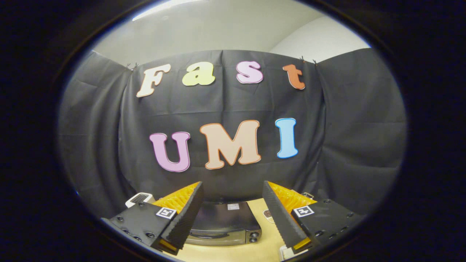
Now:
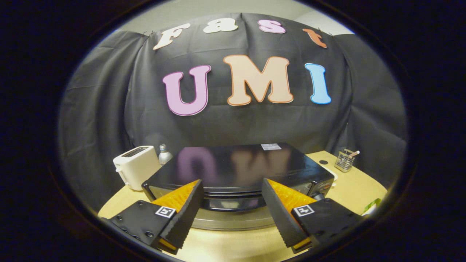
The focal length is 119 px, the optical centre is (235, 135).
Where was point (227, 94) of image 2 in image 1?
[205, 158]
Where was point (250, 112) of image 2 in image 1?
[224, 171]
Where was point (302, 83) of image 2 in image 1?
[270, 141]
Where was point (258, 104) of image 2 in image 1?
[230, 166]
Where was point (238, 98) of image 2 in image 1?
[213, 163]
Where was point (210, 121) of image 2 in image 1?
[193, 178]
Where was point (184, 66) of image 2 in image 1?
[167, 127]
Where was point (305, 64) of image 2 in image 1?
[276, 121]
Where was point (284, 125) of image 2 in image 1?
[252, 179]
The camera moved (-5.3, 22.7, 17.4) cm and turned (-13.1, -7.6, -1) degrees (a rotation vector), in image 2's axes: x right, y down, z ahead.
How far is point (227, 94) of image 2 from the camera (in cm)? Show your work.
Same point in image 1: (205, 158)
Lens distortion: too large to triangulate
Estimated depth ≈ 55.8 cm
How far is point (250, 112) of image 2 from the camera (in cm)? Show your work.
Same point in image 1: (224, 171)
Lens distortion: too large to triangulate
Estimated depth ≈ 58.5 cm
